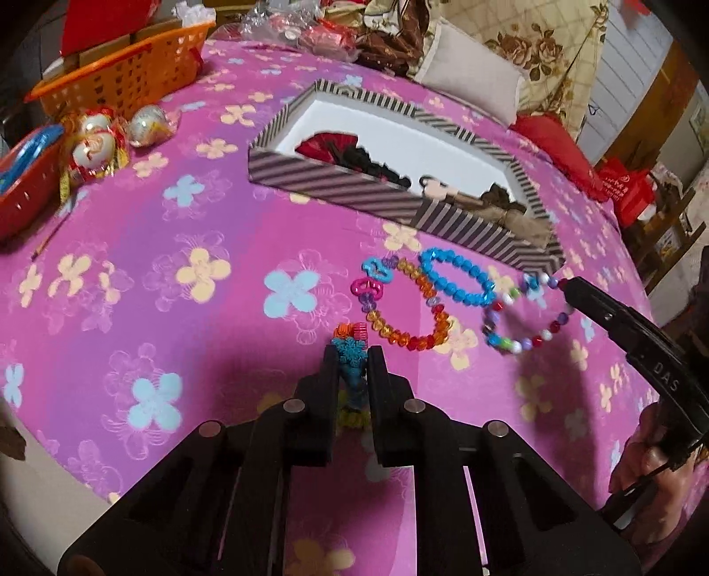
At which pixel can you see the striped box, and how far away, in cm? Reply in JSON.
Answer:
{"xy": [337, 186], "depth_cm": 20.6}

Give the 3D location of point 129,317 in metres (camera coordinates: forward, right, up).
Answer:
(0.131, -0.141, -0.017)

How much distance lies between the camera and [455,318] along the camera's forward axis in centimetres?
19.6

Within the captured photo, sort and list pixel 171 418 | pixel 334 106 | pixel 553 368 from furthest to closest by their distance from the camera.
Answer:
pixel 334 106 → pixel 553 368 → pixel 171 418

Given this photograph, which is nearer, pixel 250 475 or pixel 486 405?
pixel 250 475

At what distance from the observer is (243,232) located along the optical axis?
185mm

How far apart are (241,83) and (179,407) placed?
1.545 ft

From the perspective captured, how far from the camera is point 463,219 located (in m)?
0.21

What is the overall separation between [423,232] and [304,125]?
0.19 m

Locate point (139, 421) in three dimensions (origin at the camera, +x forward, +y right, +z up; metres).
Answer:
(0.105, -0.118, -0.073)

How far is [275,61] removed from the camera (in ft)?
1.43

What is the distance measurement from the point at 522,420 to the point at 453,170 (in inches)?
11.62

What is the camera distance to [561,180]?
0.54 meters

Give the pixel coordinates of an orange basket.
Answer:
[120,80]

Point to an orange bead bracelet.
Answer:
(408,310)

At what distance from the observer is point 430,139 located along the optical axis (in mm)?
345

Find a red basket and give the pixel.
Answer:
(22,186)

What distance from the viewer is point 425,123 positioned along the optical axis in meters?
0.34

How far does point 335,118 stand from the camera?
1.009ft

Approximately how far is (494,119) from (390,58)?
0.41m

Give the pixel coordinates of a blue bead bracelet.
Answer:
[457, 279]

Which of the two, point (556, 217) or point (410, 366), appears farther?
point (556, 217)
